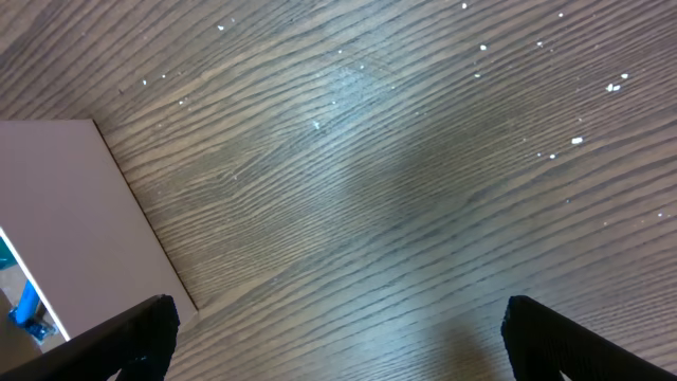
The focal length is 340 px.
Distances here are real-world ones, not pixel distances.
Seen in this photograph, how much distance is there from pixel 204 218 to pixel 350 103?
0.15 m

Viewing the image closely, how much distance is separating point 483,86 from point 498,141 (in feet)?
0.13

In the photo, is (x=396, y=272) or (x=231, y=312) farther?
(x=231, y=312)

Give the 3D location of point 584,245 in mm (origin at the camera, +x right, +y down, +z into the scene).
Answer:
(177, 40, 242)

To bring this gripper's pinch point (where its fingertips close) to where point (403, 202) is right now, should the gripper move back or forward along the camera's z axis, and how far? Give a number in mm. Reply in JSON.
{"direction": "forward", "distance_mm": 161}

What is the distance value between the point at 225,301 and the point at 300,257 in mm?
82

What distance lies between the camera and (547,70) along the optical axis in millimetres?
223

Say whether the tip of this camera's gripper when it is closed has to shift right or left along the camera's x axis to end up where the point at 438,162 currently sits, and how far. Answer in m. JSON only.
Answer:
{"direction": "right", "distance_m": 0.074}

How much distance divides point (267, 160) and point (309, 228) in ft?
0.20

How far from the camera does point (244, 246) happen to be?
28.4 centimetres

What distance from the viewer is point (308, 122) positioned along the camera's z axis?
25.4 cm

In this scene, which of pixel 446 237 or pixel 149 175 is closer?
pixel 446 237

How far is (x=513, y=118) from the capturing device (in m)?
0.23

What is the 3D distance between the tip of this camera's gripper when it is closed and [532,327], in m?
0.05

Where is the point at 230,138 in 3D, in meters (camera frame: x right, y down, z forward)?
(-0.082, -0.039, 0.265)

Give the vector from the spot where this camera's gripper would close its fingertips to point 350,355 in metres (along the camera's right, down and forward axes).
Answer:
(0.013, 0.106, 0.195)

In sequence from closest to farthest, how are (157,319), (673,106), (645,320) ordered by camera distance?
(157,319) < (673,106) < (645,320)

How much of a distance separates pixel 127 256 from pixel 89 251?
3.0 cm

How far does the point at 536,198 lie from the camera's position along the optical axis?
0.24m

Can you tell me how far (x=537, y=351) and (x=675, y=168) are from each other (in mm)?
234

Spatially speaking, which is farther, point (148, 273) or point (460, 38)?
point (148, 273)

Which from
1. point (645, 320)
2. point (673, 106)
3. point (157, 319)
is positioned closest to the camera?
point (157, 319)

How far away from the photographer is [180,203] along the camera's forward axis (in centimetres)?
28.4

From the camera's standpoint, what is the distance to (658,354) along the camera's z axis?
0.25 meters

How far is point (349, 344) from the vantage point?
0.944ft

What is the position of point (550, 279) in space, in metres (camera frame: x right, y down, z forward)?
(0.159, 0.067, 0.251)

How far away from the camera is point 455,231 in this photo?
25.4 centimetres
